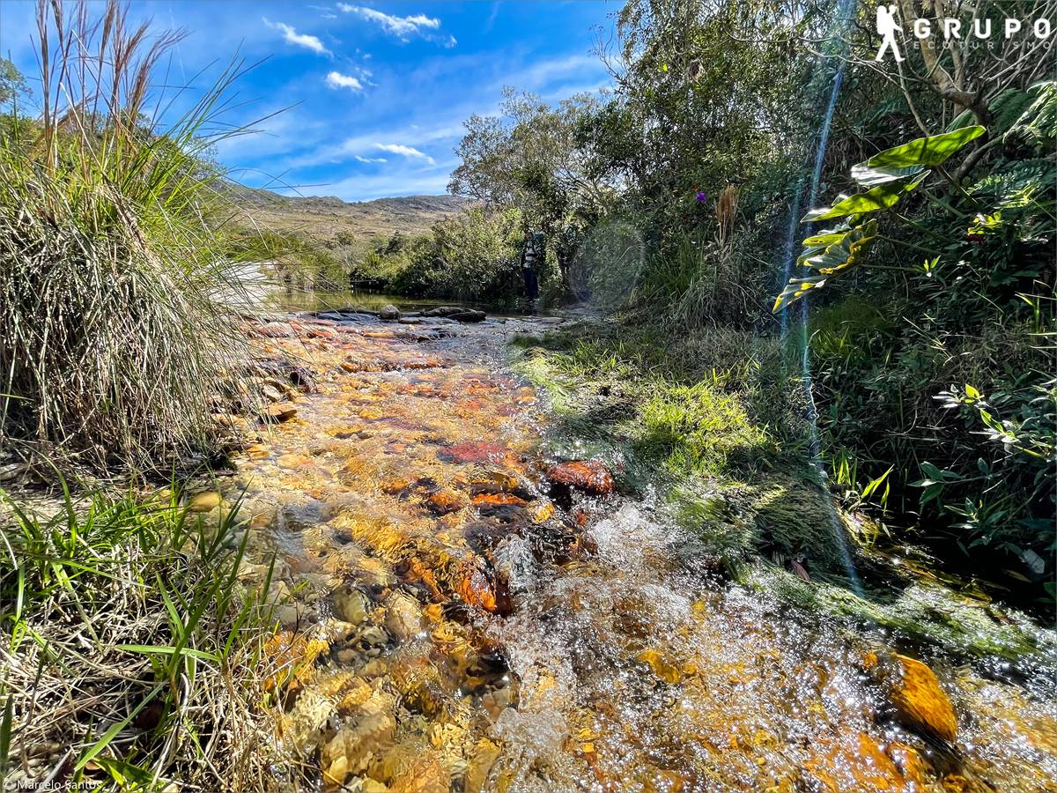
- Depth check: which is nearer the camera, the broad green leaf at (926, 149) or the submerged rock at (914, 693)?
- The submerged rock, by the look of it.
